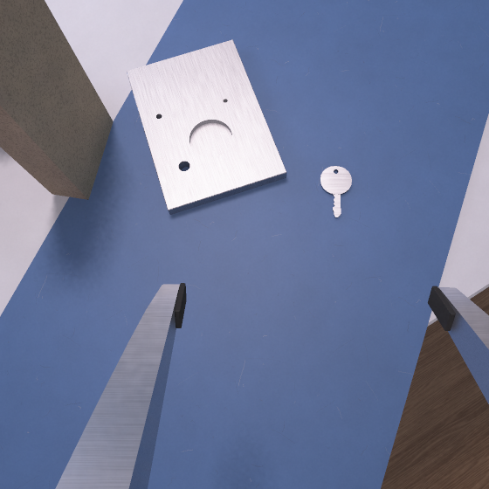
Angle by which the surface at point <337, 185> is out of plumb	90°
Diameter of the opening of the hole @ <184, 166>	0.4in
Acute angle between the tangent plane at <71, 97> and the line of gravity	0°
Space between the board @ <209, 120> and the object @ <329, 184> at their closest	1.1in
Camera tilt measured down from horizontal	72°
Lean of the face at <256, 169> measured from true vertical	90°
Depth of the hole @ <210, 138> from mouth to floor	0.2in
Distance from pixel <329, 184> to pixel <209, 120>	4.6in
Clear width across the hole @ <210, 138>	1.4in
